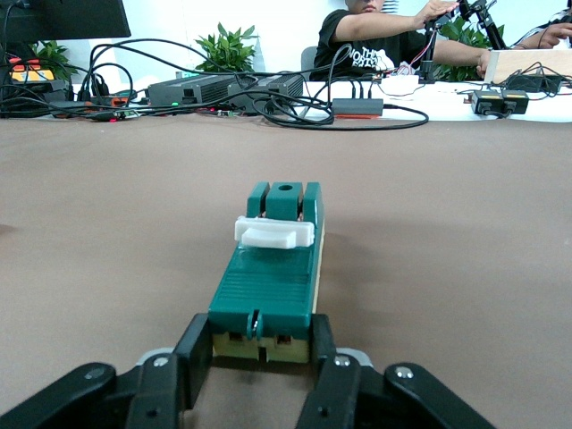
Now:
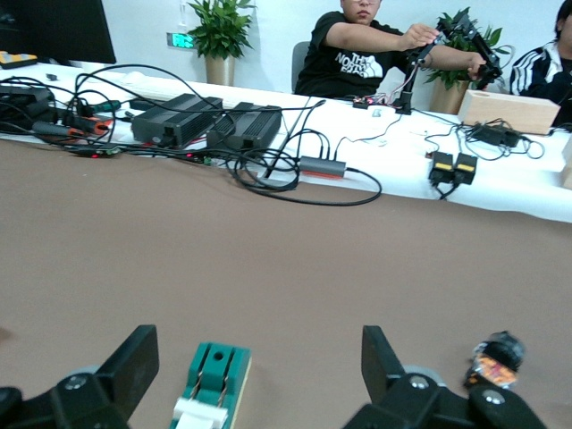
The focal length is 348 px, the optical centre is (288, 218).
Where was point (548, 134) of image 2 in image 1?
out of view
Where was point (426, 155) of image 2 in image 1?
[465, 100]
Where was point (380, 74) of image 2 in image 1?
[392, 67]
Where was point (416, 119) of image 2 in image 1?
[441, 85]
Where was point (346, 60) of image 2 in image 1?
[356, 54]
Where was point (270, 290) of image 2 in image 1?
[327, 182]
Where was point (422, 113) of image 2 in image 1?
[445, 81]
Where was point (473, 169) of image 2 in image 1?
[524, 96]
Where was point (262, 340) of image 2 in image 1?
[331, 216]
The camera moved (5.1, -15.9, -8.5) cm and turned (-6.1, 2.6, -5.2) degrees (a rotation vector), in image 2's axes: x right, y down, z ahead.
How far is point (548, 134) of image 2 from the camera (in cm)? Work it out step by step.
Match in image 1: out of view, so can't triangulate
Estimated depth ≈ 108.5 cm
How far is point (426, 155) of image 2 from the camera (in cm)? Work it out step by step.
Match in image 1: (465, 100)
Lens distortion: small
With the camera's turn undone = (465, 100) rotated by (6.1, -2.6, 5.2) degrees = (464, 77)
Shift in y = 77 - 155 = -78 px
Pixels from centre = 77 - 218 = -141 px
Depth = (focal length * move down - pixels from centre * move ahead) / shift = (348 * (-15.9) - (-141) * (-8.5)) / (-78) = (-5533.2 - 1198.5) / (-78) = -6731.7 / (-78) = 86.3 cm
